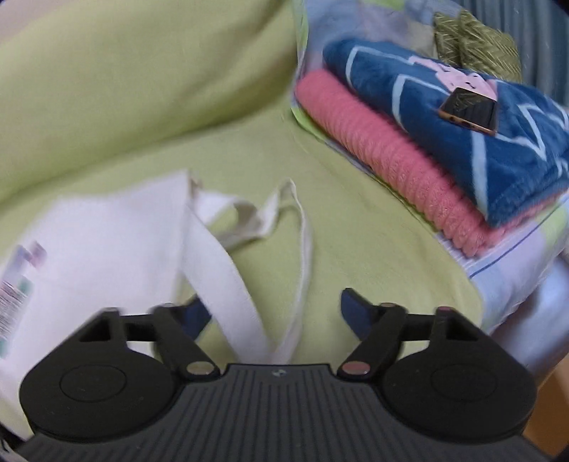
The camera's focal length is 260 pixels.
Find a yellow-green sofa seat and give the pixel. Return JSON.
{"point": [356, 227]}

